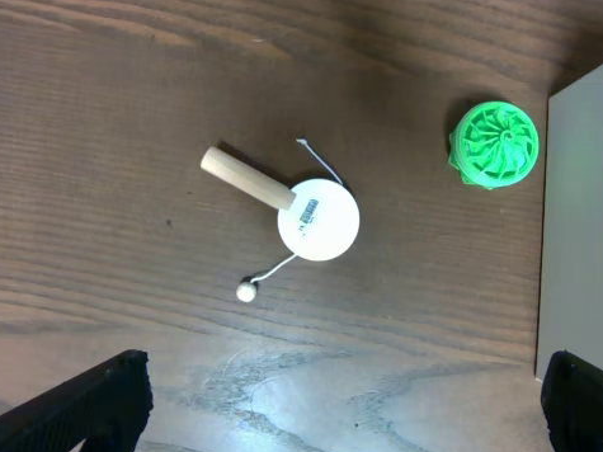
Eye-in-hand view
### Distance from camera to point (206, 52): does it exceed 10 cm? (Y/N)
Y

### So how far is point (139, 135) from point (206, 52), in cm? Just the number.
6.8

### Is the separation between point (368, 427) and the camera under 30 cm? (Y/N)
Y

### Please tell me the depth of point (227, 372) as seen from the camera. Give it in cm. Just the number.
26.1

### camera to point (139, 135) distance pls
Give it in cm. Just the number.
27.0

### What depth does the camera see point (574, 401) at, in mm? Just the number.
73

